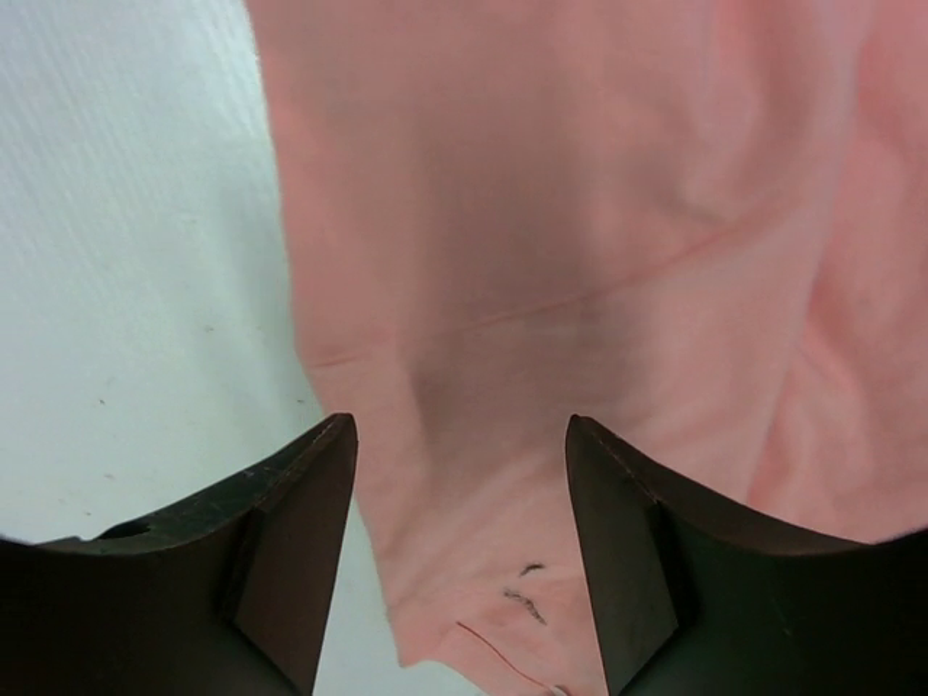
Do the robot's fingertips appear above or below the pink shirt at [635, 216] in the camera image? Below
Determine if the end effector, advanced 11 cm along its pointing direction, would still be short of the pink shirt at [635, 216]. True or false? False
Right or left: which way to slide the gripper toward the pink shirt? Right
